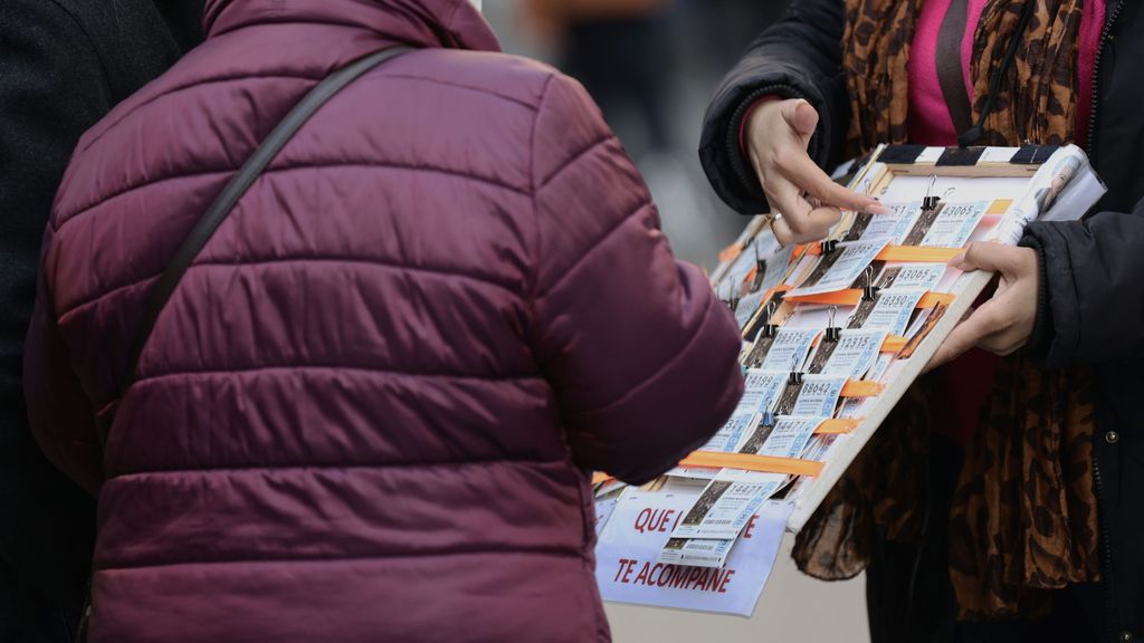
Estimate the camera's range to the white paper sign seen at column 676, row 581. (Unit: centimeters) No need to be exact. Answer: Around 212 centimeters.
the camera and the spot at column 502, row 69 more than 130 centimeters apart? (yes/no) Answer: Yes.
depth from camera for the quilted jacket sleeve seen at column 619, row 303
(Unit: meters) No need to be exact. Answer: Around 1.81 meters.
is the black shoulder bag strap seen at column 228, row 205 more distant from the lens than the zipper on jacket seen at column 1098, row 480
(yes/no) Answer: No.
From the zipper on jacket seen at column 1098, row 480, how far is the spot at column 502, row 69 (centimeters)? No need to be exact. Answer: Around 81 centimeters.
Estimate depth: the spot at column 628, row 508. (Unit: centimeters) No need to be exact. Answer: Around 220 centimeters.
